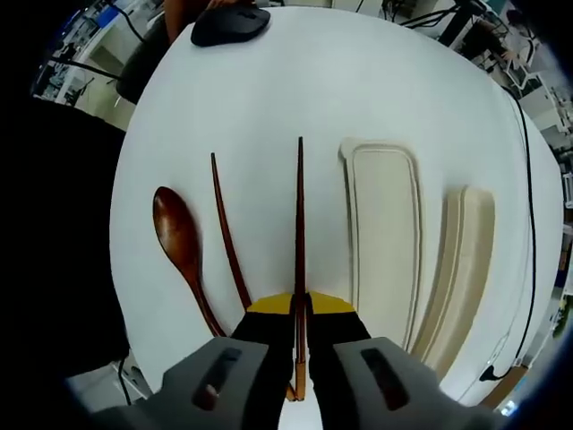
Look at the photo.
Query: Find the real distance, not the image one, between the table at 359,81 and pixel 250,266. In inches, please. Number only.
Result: 6.8
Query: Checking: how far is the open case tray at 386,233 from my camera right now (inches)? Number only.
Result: 4.8
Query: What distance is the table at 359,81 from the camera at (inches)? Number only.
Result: 5.1
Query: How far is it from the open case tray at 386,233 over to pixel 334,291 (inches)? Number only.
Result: 2.1
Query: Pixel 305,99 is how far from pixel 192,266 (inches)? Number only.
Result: 5.9
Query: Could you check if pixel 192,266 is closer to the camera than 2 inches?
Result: no
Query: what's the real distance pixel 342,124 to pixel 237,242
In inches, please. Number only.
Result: 4.4
